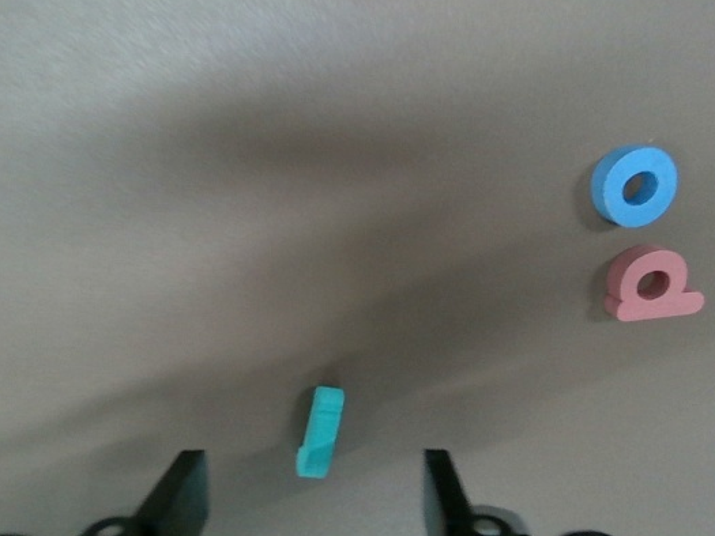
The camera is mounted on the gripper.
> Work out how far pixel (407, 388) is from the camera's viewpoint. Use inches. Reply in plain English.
The distance from the camera to pixel (407, 388) is 7 inches.
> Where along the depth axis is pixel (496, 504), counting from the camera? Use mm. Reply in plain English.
The distance between the lens and pixel (496, 504) is 208 millimetres.
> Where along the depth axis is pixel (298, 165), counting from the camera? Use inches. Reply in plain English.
From the viewpoint of this photo, pixel (298, 165) is 6 inches away.
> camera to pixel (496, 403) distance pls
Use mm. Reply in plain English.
Pixel (496, 403) lies at roughly 192 millimetres from the camera.
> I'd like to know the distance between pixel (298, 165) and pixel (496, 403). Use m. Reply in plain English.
The distance separating pixel (298, 165) and pixel (496, 403) is roughly 0.11 metres.
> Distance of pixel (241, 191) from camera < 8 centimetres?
No
